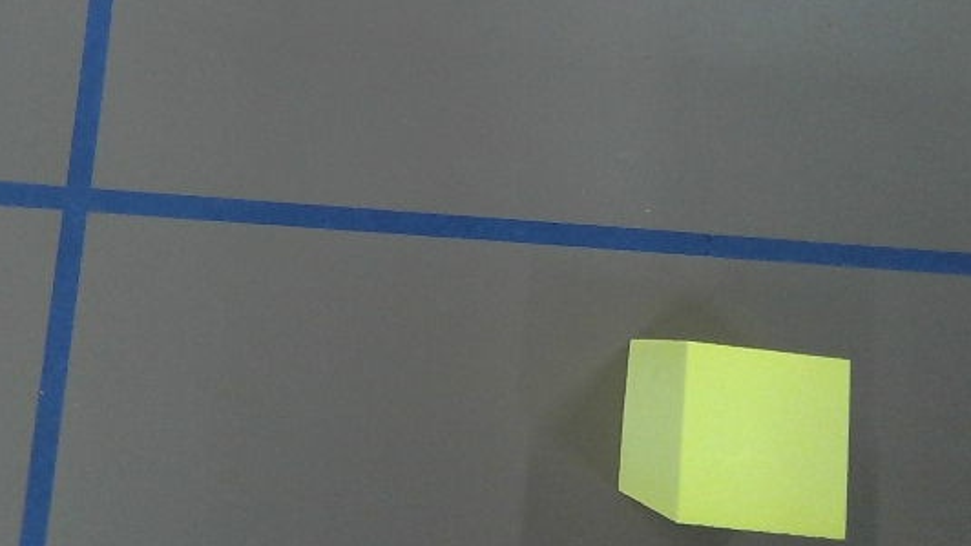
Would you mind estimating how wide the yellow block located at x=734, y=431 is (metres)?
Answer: 0.08m
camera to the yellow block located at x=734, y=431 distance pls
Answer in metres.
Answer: 0.30m
